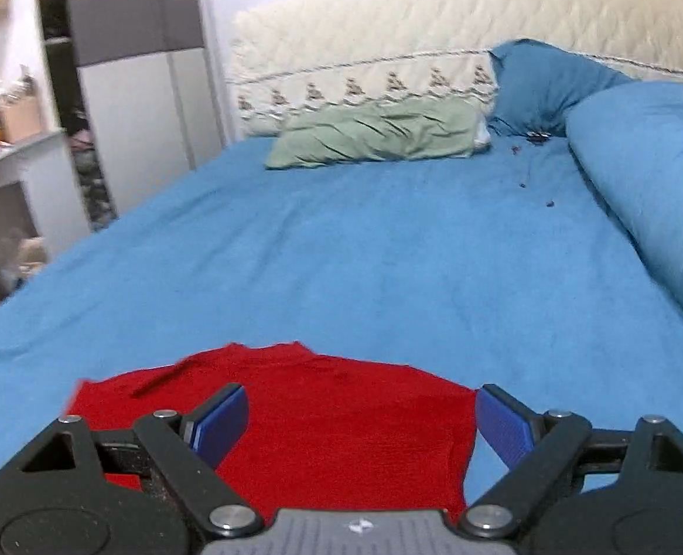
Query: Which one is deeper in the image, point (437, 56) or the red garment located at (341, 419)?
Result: point (437, 56)
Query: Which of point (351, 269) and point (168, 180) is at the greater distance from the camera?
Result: point (168, 180)
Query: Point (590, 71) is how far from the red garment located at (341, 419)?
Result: 134.3 centimetres
